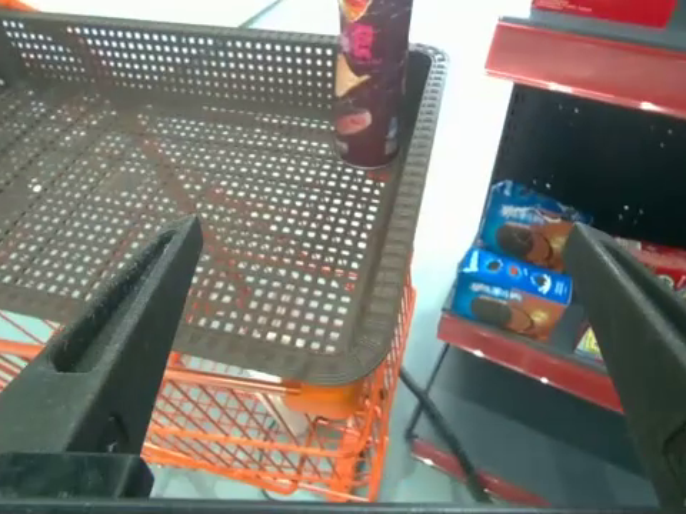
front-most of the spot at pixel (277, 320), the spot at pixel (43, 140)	spot at pixel (277, 320)
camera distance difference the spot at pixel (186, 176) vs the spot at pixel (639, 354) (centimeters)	36.6
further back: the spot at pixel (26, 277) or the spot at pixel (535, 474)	spot at pixel (535, 474)
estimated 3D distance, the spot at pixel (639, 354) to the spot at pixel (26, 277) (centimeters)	43.8
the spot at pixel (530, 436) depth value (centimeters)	91.6
